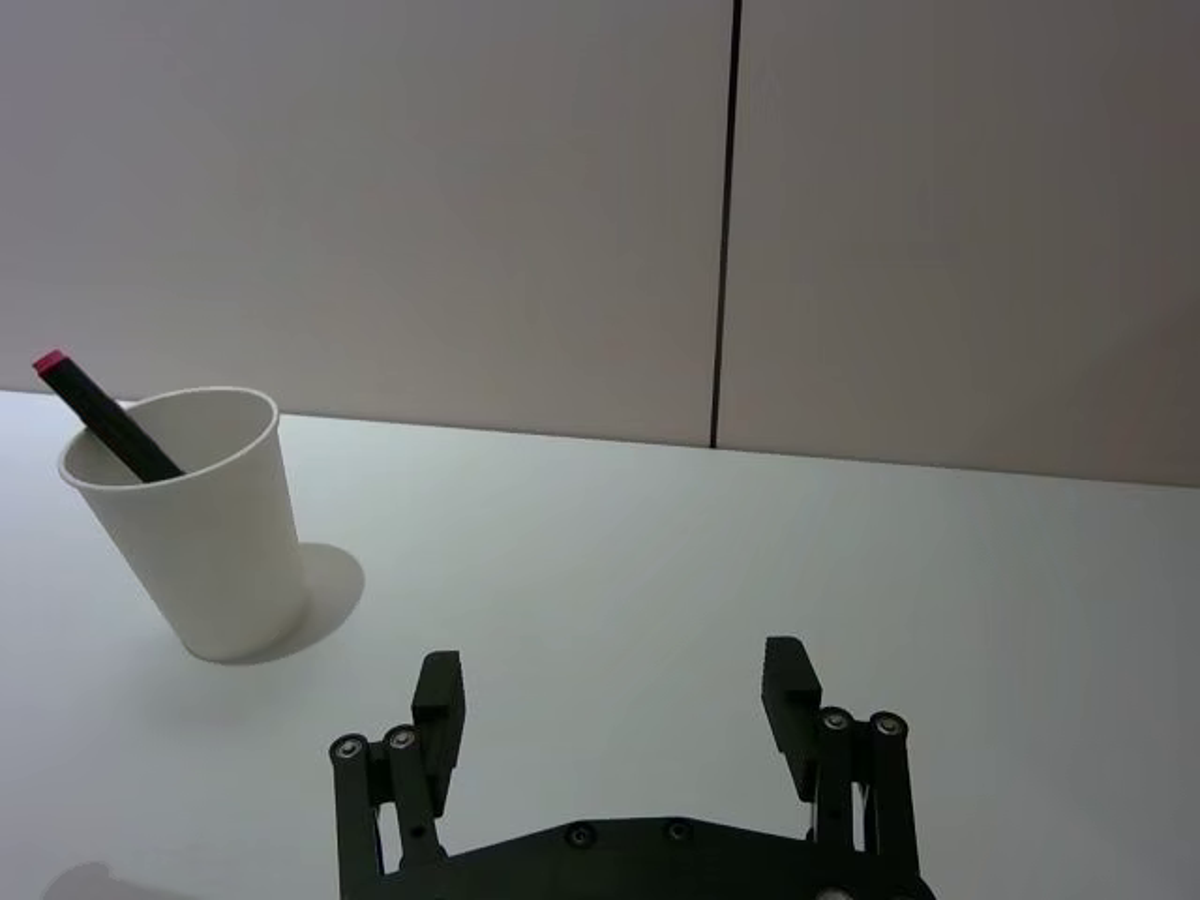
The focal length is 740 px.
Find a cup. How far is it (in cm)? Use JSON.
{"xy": [190, 524], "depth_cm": 30.7}
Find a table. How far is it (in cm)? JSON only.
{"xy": [750, 563], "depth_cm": 41.5}
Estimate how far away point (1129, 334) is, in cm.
41.5
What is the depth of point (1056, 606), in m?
0.382
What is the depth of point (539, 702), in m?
0.340
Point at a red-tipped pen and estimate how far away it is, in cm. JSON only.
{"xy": [104, 422], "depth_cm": 32.5}
